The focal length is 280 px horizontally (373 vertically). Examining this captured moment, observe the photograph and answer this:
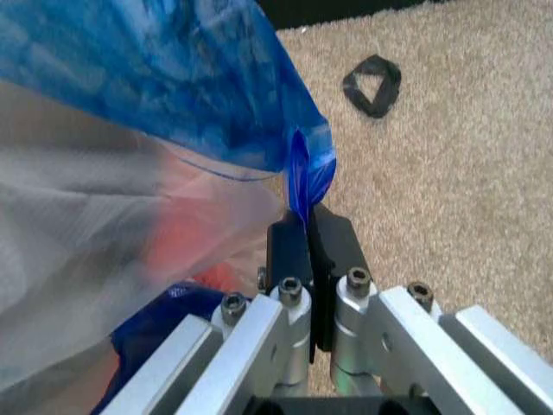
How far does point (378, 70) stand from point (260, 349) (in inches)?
12.79

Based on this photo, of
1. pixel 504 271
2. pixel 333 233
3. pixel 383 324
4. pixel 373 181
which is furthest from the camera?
pixel 373 181

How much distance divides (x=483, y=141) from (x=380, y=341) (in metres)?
0.275

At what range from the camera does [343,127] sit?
31.3 cm

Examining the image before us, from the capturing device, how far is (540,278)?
0.222 metres

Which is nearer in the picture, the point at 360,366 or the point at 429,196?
the point at 360,366

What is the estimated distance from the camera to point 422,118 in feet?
0.969

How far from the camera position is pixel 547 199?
24.2 cm

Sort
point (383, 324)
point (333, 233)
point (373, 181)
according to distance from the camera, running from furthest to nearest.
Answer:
point (373, 181) > point (333, 233) > point (383, 324)

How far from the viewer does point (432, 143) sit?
0.284 metres

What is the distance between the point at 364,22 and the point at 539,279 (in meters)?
0.273

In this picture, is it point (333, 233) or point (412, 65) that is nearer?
point (333, 233)

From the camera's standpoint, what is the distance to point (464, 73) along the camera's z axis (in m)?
0.303

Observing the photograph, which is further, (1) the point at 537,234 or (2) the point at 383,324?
(1) the point at 537,234

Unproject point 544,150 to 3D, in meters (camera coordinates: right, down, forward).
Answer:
(0.251, -0.040, 0.257)

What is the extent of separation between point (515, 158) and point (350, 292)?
0.895ft

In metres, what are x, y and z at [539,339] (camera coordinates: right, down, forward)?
(0.198, 0.073, 0.207)

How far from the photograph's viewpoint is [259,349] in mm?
65

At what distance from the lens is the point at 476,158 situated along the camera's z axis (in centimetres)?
26.8

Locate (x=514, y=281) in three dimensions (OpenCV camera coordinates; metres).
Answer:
(0.196, 0.044, 0.225)

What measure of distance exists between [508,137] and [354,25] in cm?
19.5

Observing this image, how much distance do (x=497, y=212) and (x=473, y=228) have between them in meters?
0.025

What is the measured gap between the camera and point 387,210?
27.0cm
